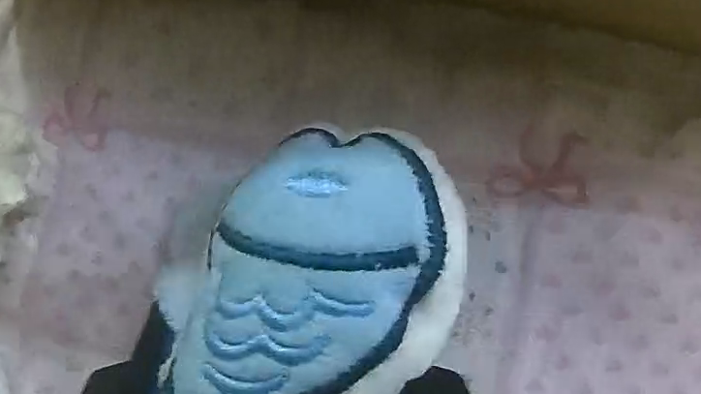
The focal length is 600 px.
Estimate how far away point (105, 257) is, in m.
0.160
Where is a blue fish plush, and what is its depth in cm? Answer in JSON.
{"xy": [322, 300], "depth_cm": 8.5}
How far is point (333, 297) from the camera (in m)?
0.085
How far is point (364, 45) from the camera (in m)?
0.155
